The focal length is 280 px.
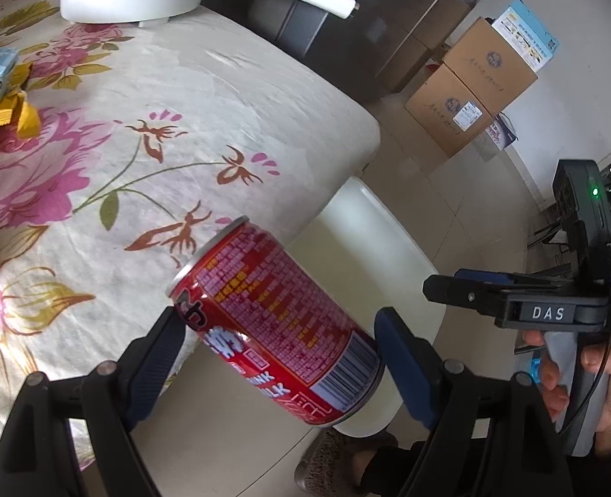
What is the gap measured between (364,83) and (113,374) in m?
0.849

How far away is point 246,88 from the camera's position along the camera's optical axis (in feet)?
0.749

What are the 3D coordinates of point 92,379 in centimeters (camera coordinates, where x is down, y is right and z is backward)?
(4.0, -6.1, -5.7)

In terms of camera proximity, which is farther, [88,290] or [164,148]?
[164,148]

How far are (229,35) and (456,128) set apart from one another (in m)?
1.084

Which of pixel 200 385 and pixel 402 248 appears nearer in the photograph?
pixel 402 248

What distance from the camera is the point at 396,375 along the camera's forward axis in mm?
92

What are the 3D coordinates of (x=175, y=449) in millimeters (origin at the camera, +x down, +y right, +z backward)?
(326, -195, -318)

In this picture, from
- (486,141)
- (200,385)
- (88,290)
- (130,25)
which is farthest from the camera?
(486,141)

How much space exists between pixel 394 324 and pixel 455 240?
2.939 feet

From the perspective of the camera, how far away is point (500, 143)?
173.8 centimetres

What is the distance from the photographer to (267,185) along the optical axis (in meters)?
0.191

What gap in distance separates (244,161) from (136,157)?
0.079 m

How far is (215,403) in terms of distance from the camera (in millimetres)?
379

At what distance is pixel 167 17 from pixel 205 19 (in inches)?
2.36

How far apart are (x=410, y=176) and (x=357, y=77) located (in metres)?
0.377

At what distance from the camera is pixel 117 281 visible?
122mm

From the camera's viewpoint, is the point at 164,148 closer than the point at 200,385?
Yes

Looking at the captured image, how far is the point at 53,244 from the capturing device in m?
0.109

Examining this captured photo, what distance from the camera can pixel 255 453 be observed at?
37.3cm

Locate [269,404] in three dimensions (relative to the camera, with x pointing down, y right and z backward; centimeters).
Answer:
(26.9, -5.6, -41.8)

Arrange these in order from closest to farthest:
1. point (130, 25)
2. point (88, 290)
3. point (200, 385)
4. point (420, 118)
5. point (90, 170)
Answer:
point (88, 290) → point (90, 170) → point (130, 25) → point (200, 385) → point (420, 118)

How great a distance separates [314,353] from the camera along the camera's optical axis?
0.100 metres
